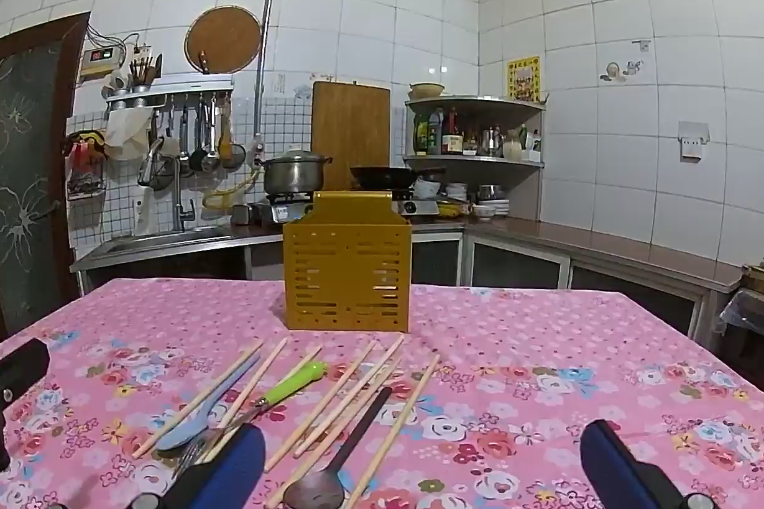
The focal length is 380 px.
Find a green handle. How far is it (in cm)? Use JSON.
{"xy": [311, 373], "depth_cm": 34.0}
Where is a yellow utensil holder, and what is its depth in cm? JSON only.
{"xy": [349, 255], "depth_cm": 43.6}
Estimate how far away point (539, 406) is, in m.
0.316
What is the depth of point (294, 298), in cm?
44.7
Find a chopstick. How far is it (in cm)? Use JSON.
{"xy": [407, 409], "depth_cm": 30.5}
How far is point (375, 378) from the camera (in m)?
0.357
